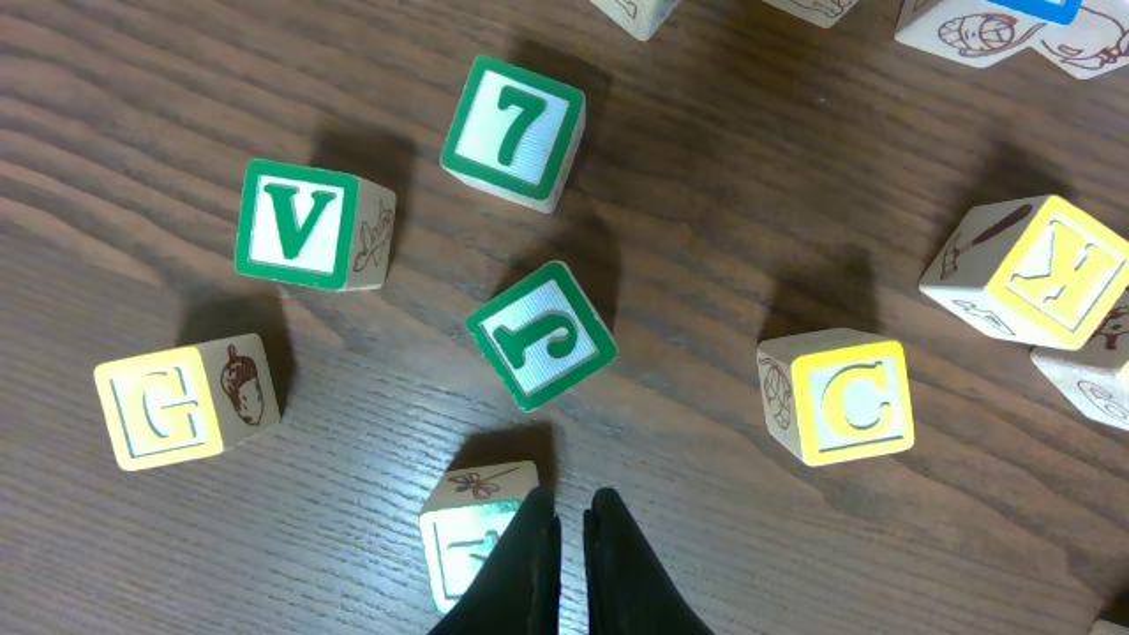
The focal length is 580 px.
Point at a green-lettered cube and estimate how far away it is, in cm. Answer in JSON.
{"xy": [512, 143], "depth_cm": 14.5}
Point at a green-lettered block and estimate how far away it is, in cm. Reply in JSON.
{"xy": [542, 336], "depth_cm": 14.8}
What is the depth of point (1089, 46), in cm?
15.8
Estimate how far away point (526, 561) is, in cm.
6.8
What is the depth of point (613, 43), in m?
0.172
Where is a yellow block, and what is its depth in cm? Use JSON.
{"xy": [154, 394], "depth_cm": 15.2}
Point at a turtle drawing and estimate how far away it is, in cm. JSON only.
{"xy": [978, 34], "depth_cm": 15.3}
